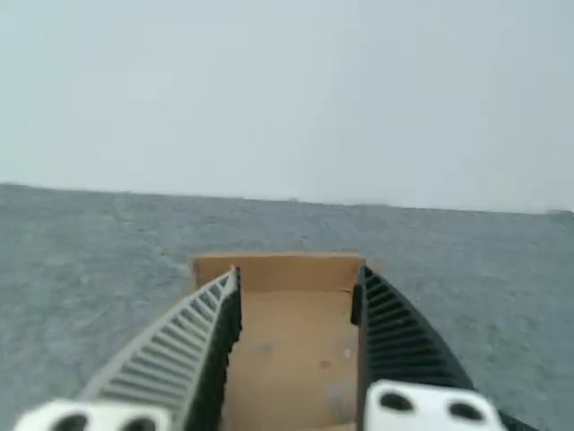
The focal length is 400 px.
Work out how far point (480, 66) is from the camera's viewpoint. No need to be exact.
17 in

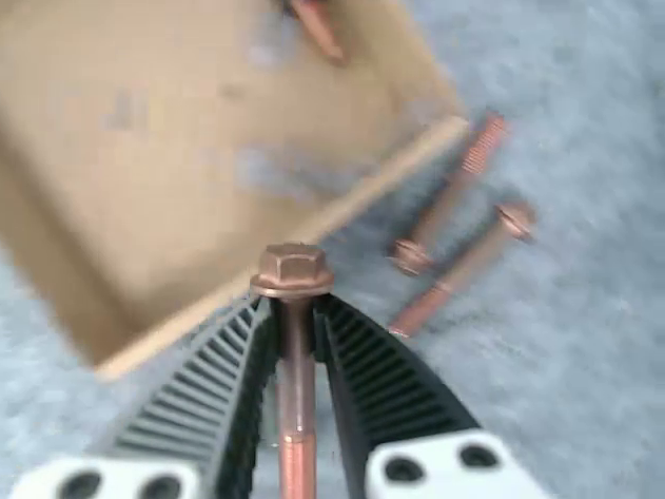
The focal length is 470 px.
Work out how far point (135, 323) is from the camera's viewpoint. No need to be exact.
8 in

